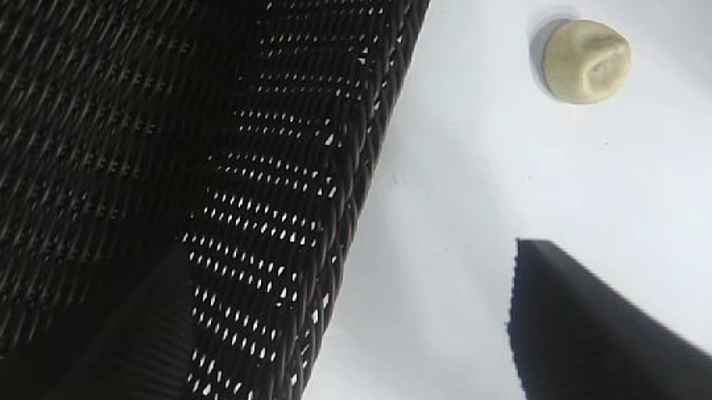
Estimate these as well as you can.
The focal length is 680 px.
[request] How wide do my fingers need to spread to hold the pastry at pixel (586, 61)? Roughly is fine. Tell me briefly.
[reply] Side to side, the width of the pastry at pixel (586, 61) is about 2 inches.
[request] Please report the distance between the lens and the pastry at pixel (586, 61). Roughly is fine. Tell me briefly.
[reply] From the viewpoint of this photo, the pastry at pixel (586, 61) is 17 inches away.
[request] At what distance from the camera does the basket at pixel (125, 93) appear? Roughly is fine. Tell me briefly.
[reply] The basket at pixel (125, 93) lies at roughly 12 inches from the camera.
